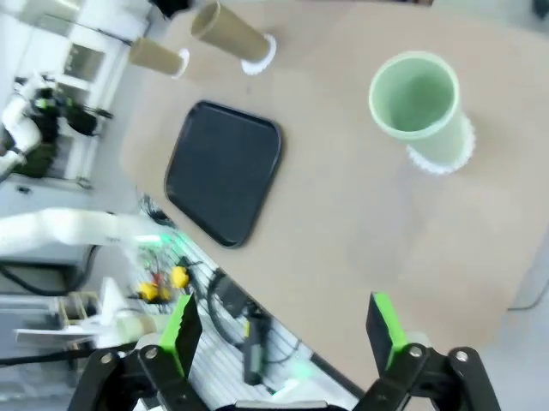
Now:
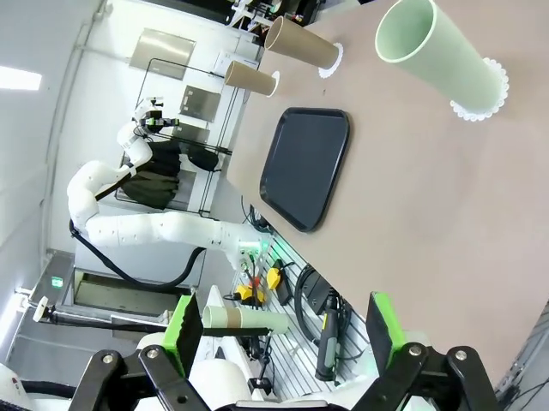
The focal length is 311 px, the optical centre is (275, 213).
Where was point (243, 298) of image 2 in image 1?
[148, 297]
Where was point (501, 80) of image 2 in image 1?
[467, 137]
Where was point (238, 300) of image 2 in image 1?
[142, 299]
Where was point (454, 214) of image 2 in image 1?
[402, 260]
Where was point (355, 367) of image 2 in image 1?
[282, 371]
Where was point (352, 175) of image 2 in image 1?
[284, 196]
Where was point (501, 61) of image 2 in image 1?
[470, 117]
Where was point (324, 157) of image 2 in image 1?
[249, 168]
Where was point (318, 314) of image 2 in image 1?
[236, 318]
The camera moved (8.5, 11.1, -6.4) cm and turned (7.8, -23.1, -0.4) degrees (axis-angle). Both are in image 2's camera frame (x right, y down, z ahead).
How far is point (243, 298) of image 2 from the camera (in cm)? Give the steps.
In image 1: (148, 297)
Lens distortion: too large to triangulate
Estimated depth ≈ 105.8 cm
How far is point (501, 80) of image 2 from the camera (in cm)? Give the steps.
In image 1: (467, 137)
Lens distortion: too large to triangulate
Estimated depth ≈ 29.2 cm
